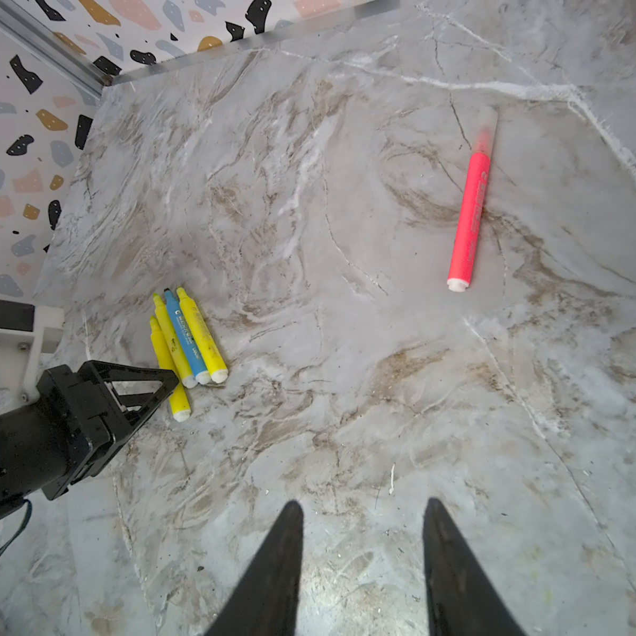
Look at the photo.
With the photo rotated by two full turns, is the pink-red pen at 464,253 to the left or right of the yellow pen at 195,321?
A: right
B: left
A
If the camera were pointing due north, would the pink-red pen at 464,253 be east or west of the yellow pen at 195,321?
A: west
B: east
B
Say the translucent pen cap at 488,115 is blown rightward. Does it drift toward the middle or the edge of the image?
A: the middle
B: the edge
B
